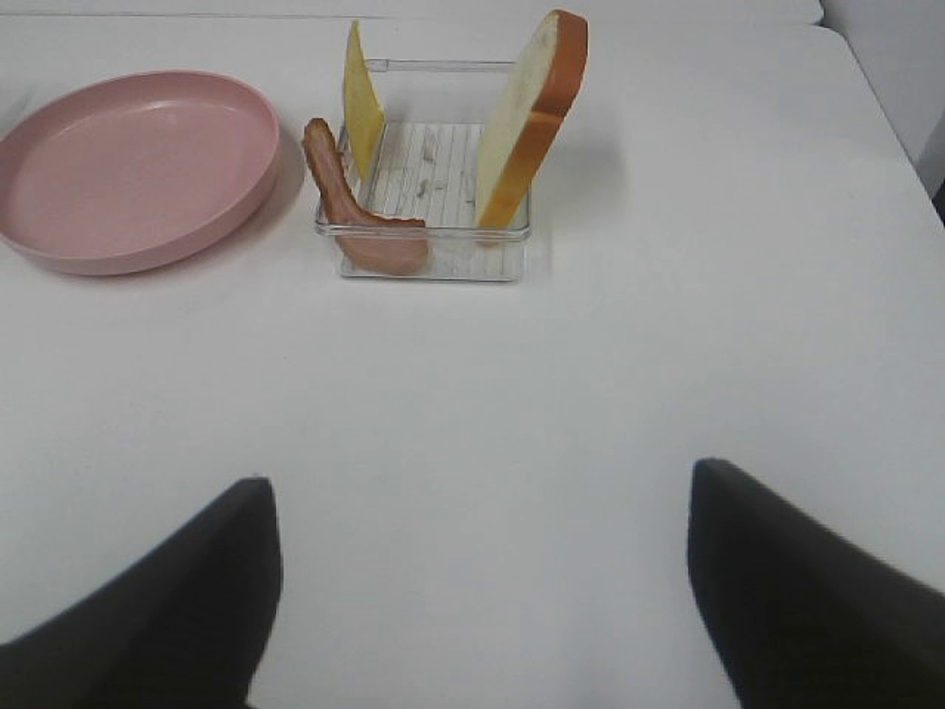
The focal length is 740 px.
Q: how far to the bread slice located at 547,74 from gripper tips in each direction
A: right by 49 millimeters; up by 57 millimeters; forward by 335 millimeters
Q: Please report the left/right offset of the bacon strip from the gripper.
A: left by 39 millimeters
Q: Along the viewing direction, how far away is the bacon strip?
A: 466 millimeters
